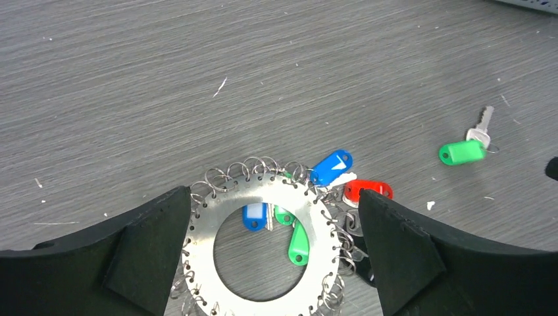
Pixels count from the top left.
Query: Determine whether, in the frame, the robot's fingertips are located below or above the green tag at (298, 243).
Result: above
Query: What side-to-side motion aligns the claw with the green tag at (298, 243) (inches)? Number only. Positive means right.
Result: +0.8
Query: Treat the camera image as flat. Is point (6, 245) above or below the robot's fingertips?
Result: below
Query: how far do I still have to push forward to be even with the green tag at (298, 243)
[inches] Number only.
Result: 1.0
